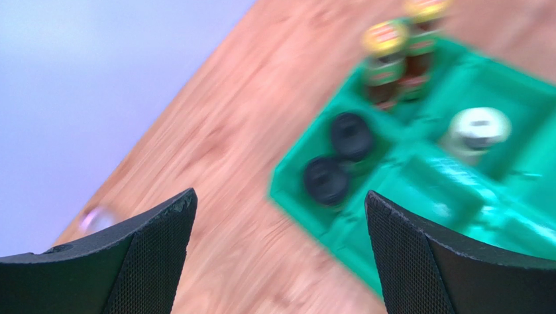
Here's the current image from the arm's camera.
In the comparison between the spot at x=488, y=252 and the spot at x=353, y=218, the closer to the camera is the spot at x=488, y=252.
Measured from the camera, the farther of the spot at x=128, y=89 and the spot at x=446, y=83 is the spot at x=128, y=89.
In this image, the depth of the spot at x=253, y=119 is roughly 52.4 cm.
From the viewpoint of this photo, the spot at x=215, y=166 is 52.4 cm away.
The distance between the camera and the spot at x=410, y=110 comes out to 43.9 cm.
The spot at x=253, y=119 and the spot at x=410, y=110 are 26.4 cm apart.
